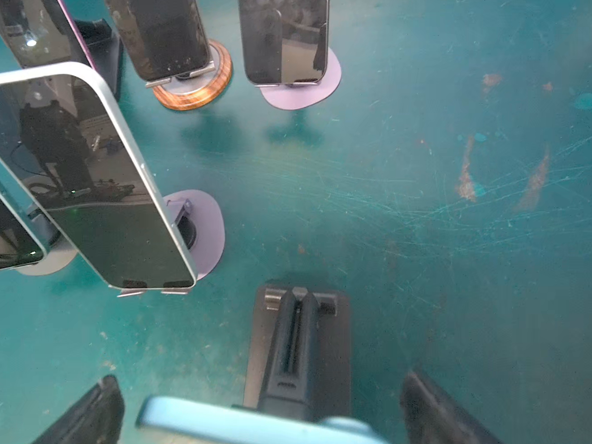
(1) Side of the dark phone near column 150, row 0 with respect to the end effector: left or right? Return JSON.
Solution: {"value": "left"}
(2) wrist view, fingers at the dark phone near column 150, row 0, up or down? Return JSON.
Solution: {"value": "up"}
(3) I need the approach-axis distance from the fingertips to the dark phone near column 150, row 0. Give it in cm. Return JSON.
Solution: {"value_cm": 24.1}
